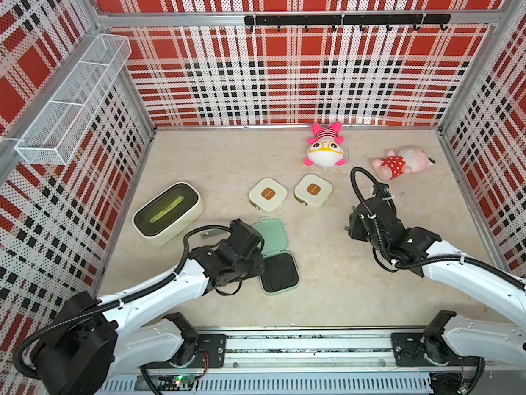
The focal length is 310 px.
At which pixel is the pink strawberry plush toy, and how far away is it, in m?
(408, 160), 1.042 m
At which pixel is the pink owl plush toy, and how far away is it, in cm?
(325, 150), 107.3 cm
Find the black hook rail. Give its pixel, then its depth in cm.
(251, 20), 89.3 cm
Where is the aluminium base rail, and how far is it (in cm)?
(255, 365), 74.2 cm
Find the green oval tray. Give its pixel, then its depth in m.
(172, 211), 0.935 m
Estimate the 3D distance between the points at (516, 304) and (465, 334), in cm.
19.4
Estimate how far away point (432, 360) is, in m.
0.723
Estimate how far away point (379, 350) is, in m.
0.762
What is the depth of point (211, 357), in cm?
73.9
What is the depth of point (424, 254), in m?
0.560
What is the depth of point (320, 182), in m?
1.052
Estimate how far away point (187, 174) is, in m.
1.101
